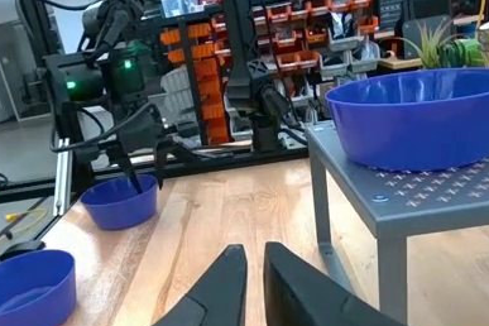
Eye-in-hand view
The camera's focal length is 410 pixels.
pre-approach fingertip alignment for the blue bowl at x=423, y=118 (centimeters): 11.0 to the right, 1.3 up
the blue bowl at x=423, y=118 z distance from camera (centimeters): 22.8
